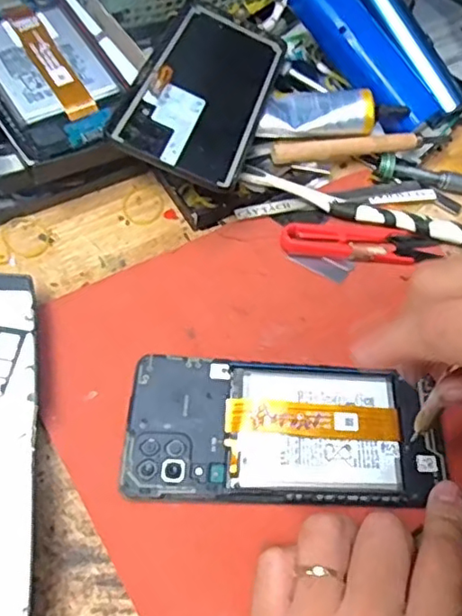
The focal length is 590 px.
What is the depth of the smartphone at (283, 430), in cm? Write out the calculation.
Opposite edges: (125, 426), (443, 443)
Real size across the line of sight ≈ 16.1 cm
Size in pixels = sqrt((443 - 125)^2 + (443 - 426)^2) = 318 px
Distance = focal length * real size / size in pixels = 590 * 16.1 / 318 = 29.9 cm
